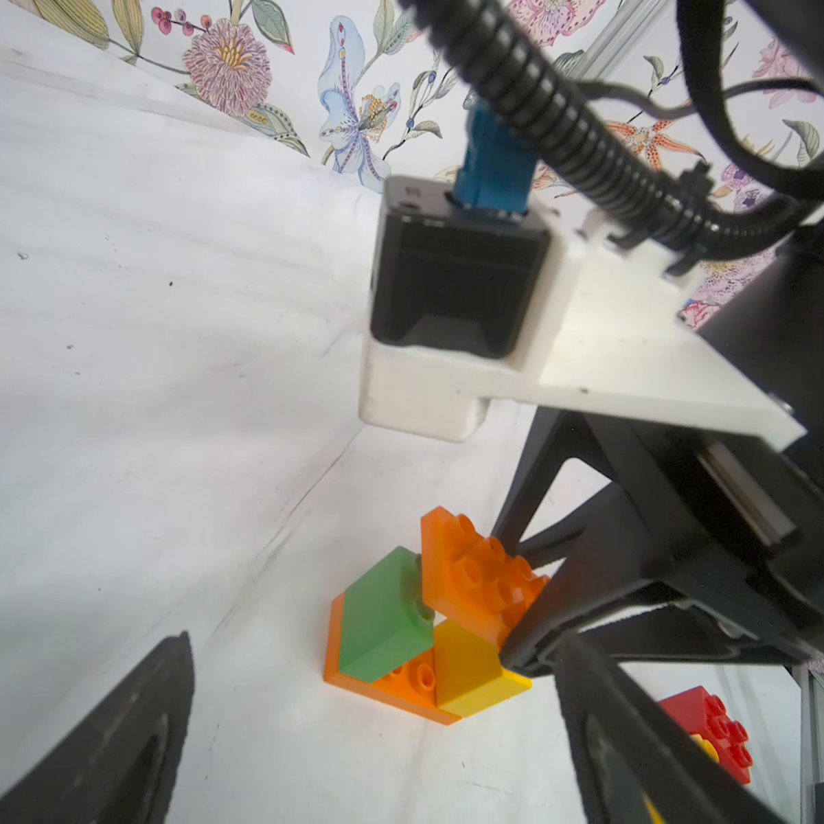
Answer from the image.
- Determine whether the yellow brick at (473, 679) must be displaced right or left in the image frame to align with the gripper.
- Left
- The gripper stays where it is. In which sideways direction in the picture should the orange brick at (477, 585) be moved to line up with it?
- Left
